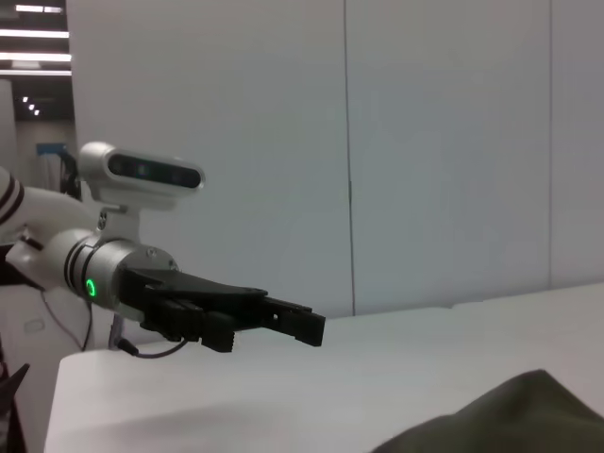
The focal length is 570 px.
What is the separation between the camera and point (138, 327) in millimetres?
819

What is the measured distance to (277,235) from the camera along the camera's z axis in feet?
2.909

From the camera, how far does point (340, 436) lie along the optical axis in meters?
0.500

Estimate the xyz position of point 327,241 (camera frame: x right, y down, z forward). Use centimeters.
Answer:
(3.1, 1.9, 91.4)

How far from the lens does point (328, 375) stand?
65.4 cm

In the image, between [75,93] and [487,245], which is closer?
[75,93]

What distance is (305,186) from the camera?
0.895m

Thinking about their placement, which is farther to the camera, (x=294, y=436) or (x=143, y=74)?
(x=143, y=74)

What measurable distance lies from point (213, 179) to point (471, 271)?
0.474 meters

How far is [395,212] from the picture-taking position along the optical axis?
94.7 cm

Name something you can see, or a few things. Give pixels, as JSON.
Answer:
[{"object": "shirt", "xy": [510, 415]}]

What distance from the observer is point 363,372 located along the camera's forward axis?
0.654m

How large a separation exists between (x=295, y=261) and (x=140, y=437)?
424 mm

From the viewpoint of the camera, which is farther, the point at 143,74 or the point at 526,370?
the point at 143,74

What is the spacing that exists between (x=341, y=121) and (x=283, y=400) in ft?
1.558

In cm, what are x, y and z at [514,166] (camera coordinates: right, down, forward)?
(36.3, -11.0, 101.0)

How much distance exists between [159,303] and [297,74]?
0.539 metres

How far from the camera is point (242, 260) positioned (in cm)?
87.0
